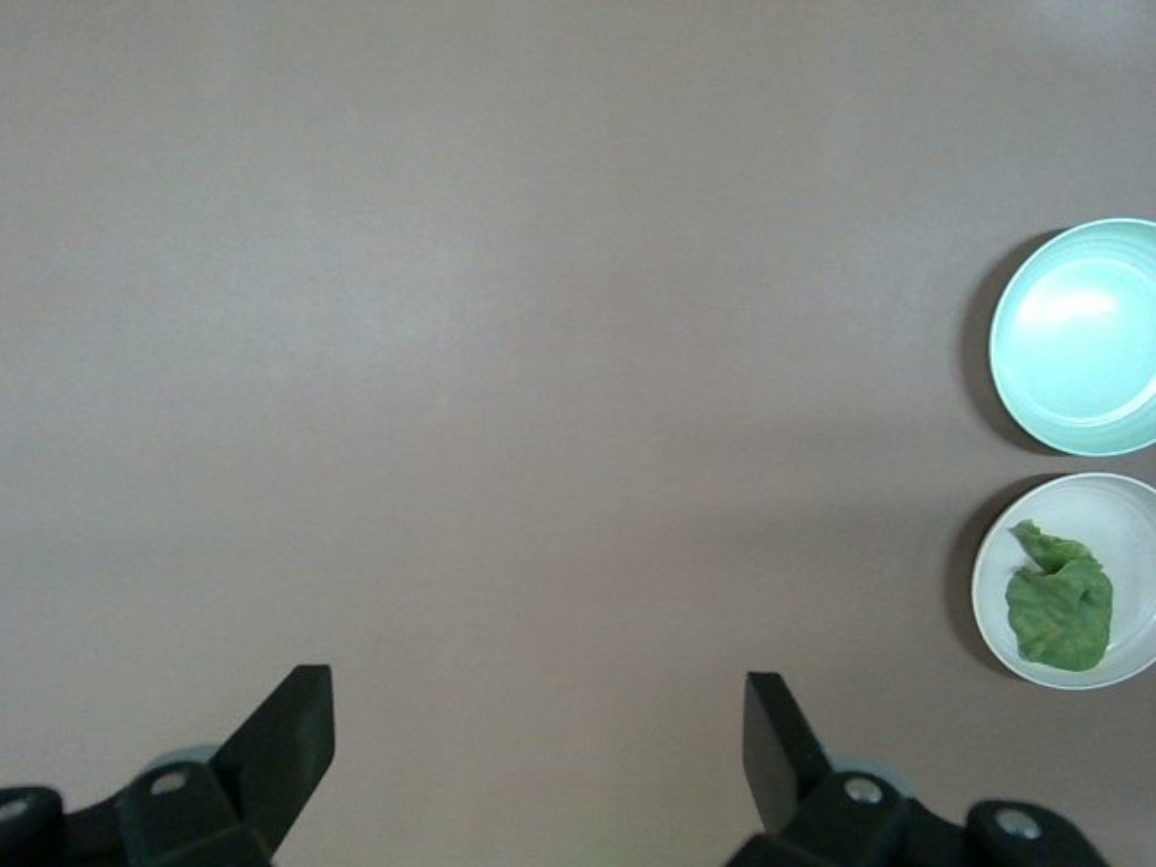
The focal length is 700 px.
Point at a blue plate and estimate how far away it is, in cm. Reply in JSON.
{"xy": [1073, 326], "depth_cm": 60.1}
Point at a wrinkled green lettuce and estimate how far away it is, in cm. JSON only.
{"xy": [1057, 600], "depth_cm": 61.3}
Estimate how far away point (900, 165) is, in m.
0.592
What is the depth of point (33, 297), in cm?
61.4
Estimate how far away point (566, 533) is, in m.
0.637
